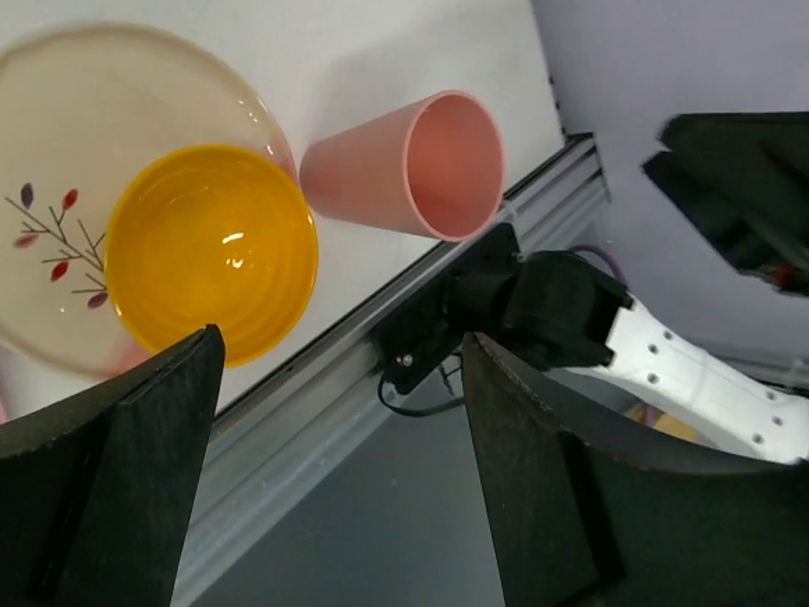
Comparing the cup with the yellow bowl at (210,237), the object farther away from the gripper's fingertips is the cup.
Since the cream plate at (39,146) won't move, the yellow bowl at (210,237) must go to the left in the image to meet it.
